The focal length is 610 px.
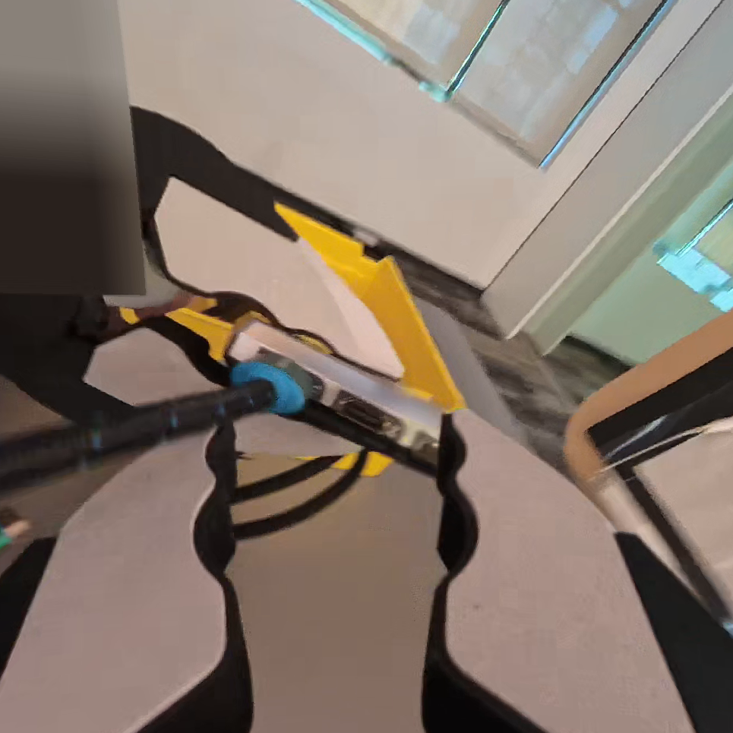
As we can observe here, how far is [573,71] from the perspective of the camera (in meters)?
3.28

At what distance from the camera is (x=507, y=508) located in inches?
3.82

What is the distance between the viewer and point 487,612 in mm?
76

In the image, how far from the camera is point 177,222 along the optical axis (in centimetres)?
18.8

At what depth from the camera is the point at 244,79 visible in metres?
2.77

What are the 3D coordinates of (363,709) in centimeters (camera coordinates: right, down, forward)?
(-0.2, 20.3, 33.2)

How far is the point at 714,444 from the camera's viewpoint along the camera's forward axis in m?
0.40

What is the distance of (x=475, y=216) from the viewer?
3.56 m

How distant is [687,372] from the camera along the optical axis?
0.44 metres

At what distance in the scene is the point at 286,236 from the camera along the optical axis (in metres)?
0.19
